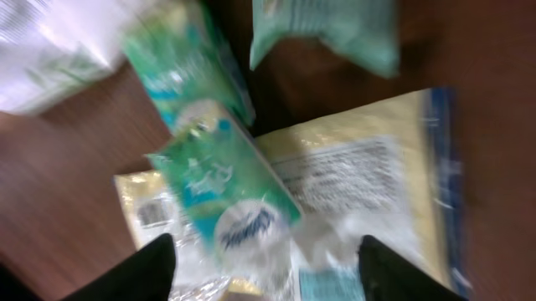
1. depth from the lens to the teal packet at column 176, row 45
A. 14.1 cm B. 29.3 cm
A
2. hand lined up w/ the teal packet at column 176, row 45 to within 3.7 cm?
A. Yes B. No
B
